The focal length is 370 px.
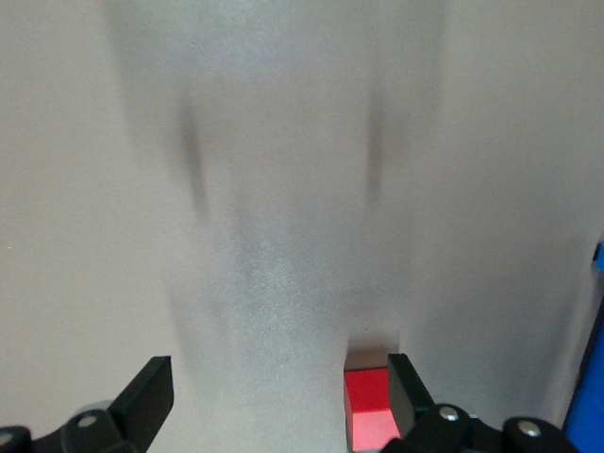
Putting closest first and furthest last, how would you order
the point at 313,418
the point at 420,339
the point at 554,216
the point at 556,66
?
the point at 556,66 → the point at 554,216 → the point at 420,339 → the point at 313,418

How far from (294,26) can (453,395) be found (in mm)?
272

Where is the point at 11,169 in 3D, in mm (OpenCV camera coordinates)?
(-154, -31, 190)

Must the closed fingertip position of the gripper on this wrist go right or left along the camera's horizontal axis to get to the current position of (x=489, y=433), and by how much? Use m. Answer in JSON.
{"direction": "right", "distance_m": 0.063}

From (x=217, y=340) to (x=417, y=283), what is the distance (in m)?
0.136

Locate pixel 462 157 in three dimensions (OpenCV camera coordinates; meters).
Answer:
(0.088, -0.039, 0.202)

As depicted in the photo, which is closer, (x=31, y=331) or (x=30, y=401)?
(x=31, y=331)

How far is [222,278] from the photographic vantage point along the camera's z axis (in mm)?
223

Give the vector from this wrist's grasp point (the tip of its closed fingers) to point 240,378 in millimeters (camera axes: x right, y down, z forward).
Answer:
(-34, 46, 92)

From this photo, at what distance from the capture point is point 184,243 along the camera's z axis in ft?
0.698

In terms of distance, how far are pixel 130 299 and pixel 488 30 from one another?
0.813 ft

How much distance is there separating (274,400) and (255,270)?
11.0 cm

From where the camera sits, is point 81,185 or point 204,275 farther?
point 204,275

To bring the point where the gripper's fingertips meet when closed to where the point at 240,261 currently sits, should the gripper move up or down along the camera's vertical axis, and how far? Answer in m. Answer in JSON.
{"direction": "up", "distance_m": 0.039}

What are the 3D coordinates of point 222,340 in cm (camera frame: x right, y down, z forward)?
(-5.4, 7.4, 24.1)

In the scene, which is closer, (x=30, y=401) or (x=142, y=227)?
(x=142, y=227)

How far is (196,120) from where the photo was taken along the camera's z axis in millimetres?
186

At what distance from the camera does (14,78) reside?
0.174 metres

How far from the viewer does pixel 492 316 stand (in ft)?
0.809

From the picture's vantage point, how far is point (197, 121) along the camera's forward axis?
186 millimetres

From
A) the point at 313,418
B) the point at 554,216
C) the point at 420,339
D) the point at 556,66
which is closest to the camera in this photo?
the point at 556,66

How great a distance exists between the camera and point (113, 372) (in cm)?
24.7

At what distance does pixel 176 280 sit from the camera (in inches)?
8.74

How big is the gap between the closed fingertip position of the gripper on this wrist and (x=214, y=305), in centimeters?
8.1

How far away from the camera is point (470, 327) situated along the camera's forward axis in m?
0.249

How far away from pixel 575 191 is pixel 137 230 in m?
0.257

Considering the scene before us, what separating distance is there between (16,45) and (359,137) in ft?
0.554
